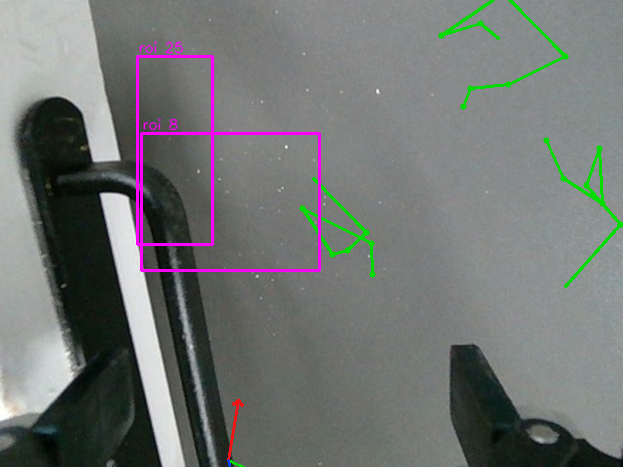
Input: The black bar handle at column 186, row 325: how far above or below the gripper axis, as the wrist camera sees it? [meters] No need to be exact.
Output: up by 0.02
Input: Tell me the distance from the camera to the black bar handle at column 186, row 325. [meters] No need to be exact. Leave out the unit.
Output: 0.16
